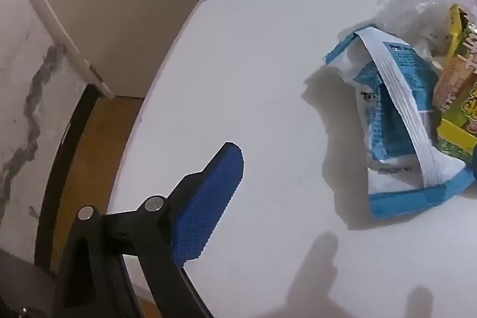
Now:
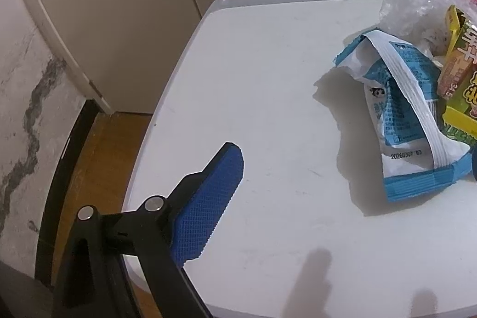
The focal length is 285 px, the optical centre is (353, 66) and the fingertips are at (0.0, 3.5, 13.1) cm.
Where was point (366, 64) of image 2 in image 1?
[357, 65]
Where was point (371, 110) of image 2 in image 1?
[361, 115]
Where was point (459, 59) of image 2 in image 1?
[459, 67]
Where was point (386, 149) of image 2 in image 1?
[373, 163]
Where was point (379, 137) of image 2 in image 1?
[367, 149]
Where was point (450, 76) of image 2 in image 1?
[448, 85]
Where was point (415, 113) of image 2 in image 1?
[406, 126]
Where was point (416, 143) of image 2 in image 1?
[405, 159]
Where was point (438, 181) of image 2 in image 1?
[428, 200]
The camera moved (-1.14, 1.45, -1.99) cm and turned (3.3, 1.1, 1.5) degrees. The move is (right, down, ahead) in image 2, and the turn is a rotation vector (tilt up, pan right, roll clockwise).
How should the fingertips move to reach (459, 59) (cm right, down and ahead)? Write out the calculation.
Same point in image 1: (459, 67)
Lens distortion: small
With the camera's turn undone = (459, 67) rotated by (-3.3, -1.1, -1.5) degrees = (453, 81)
Disparity in y = 81 - 59 = 22 px
Pixels from centre = 81 - 66 = 15 px
Depth = (focal length * move down - pixels from centre * move ahead) / disparity = (285 * 1.45 - 15 * (-1.99)) / 22 = (413.25 - (-29.85)) / 22 = 443.1 / 22 = 20.1 cm
Right of the camera ~ 7.8 cm
Down from the camera ~ -0.6 cm
From the fingertips = (right, down, depth) - fingertips = (7.8, -0.6, 20.1) - (0.0, 3.5, 13.1) = (7.8, -4.1, 7.0) cm
If I closed now, would that point be between the fingertips? no
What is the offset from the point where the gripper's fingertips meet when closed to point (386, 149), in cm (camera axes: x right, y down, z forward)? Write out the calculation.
Same point in image 1: (373, 163)
Lens distortion: small
With the camera's turn undone = (373, 163) rotated by (-3.3, -1.1, -1.5) degrees = (371, 181)
Disparity in y = 181 - 149 = 32 px
Pixels from centre = 181 - 66 = 115 px
Depth = (focal length * move down - pixels from centre * move ahead) / disparity = (285 * 1.45 - 115 * (-1.99)) / 32 = (413.25 - (-228.85)) / 32 = 642.1 / 32 = 20.1 cm
Right of the camera ~ 2.4 cm
Down from the camera ~ 6.0 cm
From the fingertips = (right, down, depth) - fingertips = (2.4, 6.0, 20.1) - (0.0, 3.5, 13.1) = (2.4, 2.5, 7.0) cm
If I closed now, would that point be between the fingertips? no
